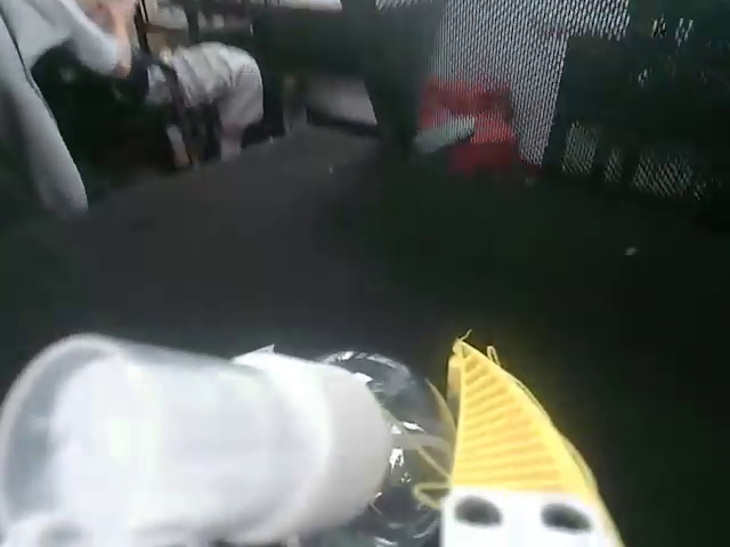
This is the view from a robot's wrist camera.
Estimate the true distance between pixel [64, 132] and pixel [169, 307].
around 1.427 metres
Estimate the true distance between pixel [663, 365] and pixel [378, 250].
around 0.172 metres
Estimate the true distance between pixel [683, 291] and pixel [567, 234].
around 0.080 metres
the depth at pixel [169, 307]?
around 0.295 metres
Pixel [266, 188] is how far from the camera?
around 0.423 metres
